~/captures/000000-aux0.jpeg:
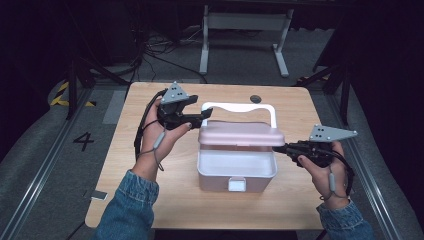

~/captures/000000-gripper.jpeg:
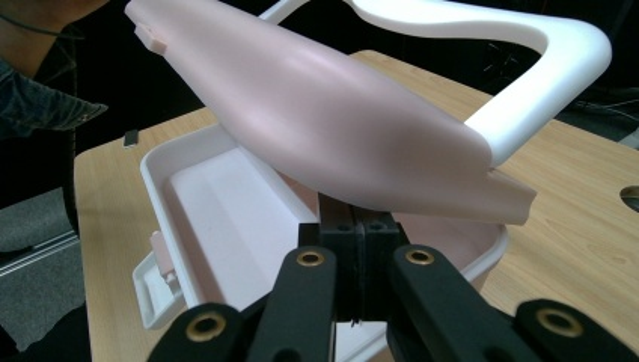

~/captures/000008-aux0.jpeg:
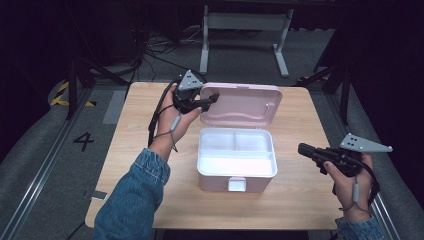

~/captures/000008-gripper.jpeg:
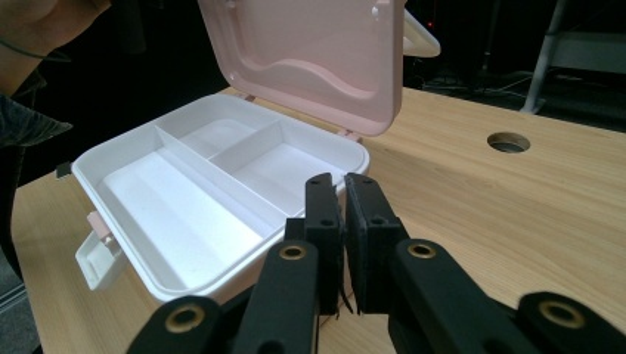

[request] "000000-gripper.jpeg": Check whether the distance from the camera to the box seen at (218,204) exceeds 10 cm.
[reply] yes
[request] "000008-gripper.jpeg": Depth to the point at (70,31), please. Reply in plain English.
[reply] The point at (70,31) is at a depth of 28.9 cm.
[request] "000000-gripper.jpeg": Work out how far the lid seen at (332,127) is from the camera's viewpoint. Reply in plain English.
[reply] Measured from the camera, the lid seen at (332,127) is 7.0 cm away.
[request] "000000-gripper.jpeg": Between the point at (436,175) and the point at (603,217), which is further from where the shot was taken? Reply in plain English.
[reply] Of the two, the point at (603,217) and the point at (436,175), the farther is the point at (603,217).
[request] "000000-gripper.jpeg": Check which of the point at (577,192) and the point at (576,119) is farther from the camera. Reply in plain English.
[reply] Between the point at (576,119) and the point at (577,192), the one that lies farther from the camera is the point at (576,119).
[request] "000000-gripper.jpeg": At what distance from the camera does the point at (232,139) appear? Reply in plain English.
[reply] Relative to the camera, the point at (232,139) sits at a depth of 28.2 cm.
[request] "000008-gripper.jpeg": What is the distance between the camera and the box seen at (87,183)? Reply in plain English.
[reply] The range from the camera to the box seen at (87,183) is 24.0 cm.
